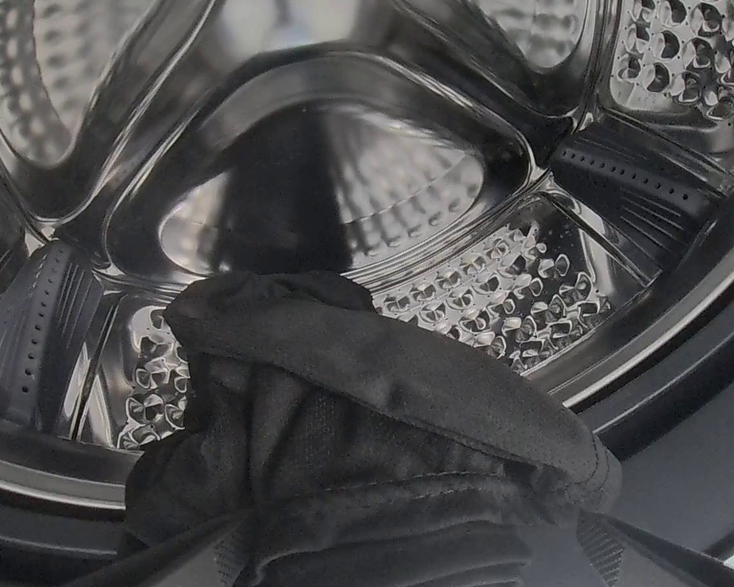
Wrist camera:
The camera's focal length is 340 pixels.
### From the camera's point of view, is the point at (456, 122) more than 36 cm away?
No.

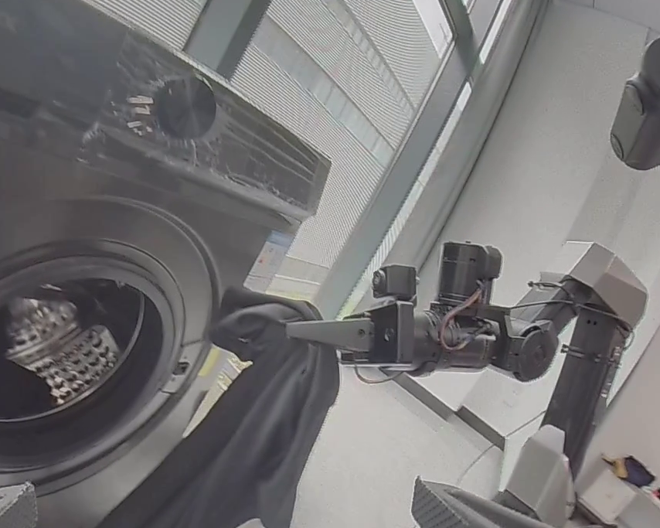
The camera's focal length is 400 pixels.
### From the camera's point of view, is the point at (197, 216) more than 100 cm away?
No.

